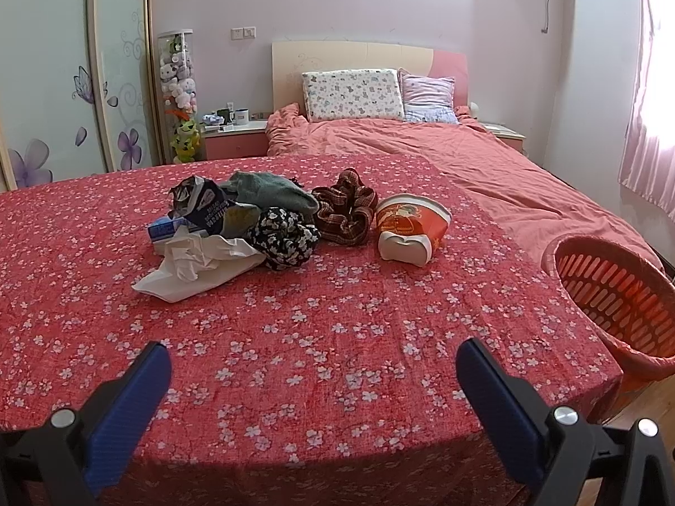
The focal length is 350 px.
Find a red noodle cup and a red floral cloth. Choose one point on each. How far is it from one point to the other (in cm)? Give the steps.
Red noodle cup: at (412, 225), depth ≈ 32.7 cm
Red floral cloth: at (315, 409), depth ≈ 19.6 cm
Gap across the image ≈ 15.5 cm
Depth gap = 32.7 - 19.6 = 13.1 cm
Total distance = √(gap across the image² + depth gap²) = √(15.5² + 13.1²) = 20.3 cm
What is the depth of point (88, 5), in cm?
101.5
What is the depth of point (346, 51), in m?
1.980
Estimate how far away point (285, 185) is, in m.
0.328
